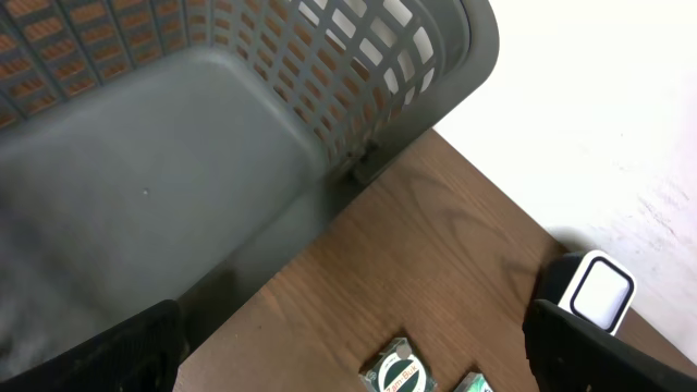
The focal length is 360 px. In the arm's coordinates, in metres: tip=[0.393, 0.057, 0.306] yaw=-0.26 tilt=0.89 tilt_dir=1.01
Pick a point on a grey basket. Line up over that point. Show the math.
Grey basket: pixel (204, 113)
Where the gripper would land: (242, 332)
Error right in the picture ≈ -0.073 m
Error up in the picture ≈ 0.224 m
Picture right, in the arm's axes = (cos(yaw), sin(yaw)) = (cos(-0.26), sin(-0.26)) = (0.966, -0.257)
Picture up, in the arm's axes = (-sin(yaw), cos(yaw)) = (0.257, 0.966)
Move = error right × picture right + error up × picture up = -0.073 × (0.966, -0.257) + 0.224 × (0.257, 0.966) = (-0.013, 0.235) m
Goal = tip + move = (0.393, 0.057) + (-0.013, 0.235) = (0.380, 0.292) m
Length of the move = √((-0.013)² + 0.235²) = 0.235 m
Lined up to begin with (within 0.02 m)? 0.235 ≥ 0.02, so no
